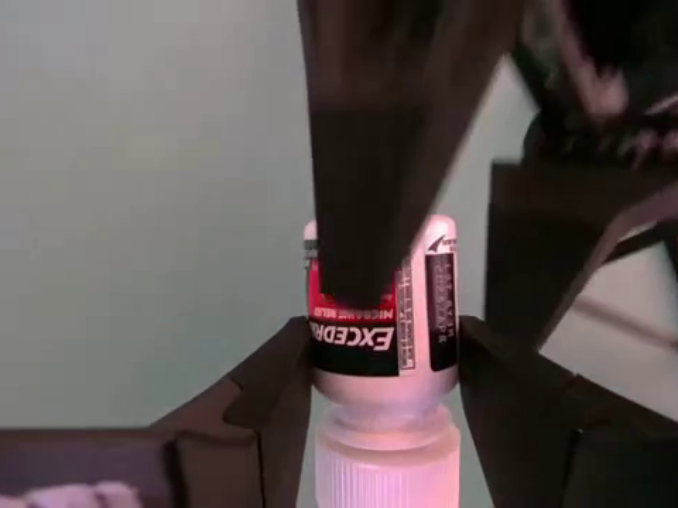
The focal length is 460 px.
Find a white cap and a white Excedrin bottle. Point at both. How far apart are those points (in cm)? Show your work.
White cap: at (386, 460), depth ≈ 9.0 cm
White Excedrin bottle: at (383, 347), depth ≈ 8.8 cm
Offset in the image plane ≈ 2.3 cm
Depth offset = 9.0 - 8.8 = 0.2 cm
Straight-line distance = √(offset in the image plane² + depth offset²) = √(2.3² + 0.2²) = 2.3 cm
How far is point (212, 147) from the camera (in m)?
0.212
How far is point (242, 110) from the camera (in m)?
0.230
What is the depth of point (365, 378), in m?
0.089
